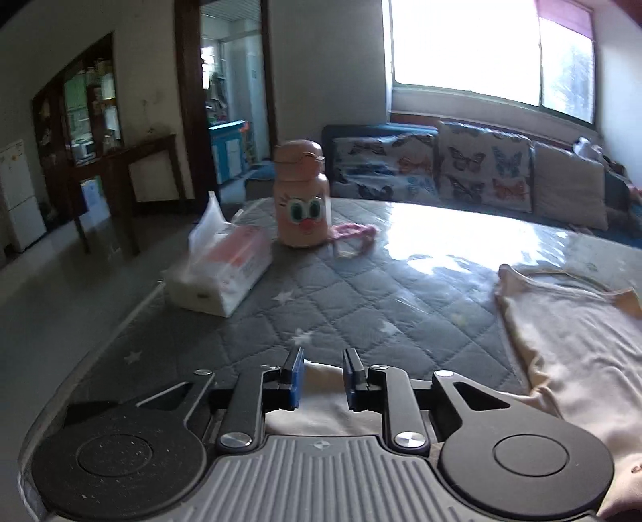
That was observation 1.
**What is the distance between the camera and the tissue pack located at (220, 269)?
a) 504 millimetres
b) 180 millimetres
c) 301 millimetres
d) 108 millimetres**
c

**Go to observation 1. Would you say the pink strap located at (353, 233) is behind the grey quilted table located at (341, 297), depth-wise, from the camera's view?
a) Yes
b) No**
a

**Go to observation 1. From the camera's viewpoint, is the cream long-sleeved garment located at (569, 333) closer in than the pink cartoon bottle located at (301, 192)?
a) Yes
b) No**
a

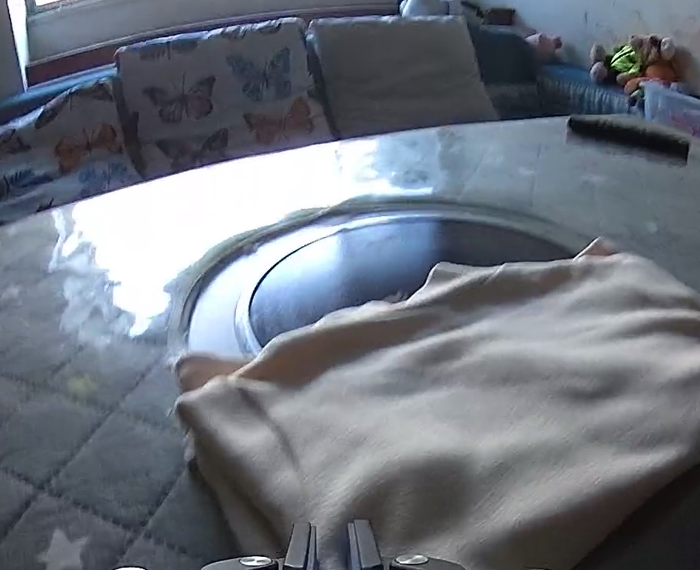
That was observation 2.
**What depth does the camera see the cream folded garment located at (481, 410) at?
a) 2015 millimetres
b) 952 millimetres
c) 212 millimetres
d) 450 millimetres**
c

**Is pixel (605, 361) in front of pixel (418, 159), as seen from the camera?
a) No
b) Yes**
b

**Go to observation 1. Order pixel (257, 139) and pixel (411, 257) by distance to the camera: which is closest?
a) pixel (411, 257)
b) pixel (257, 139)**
a

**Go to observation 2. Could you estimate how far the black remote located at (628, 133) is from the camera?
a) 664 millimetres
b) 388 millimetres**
a

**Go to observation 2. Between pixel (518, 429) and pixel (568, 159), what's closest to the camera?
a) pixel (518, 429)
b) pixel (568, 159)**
a

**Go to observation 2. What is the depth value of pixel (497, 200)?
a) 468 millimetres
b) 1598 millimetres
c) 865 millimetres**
a

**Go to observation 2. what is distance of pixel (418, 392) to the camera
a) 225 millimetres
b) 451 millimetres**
a

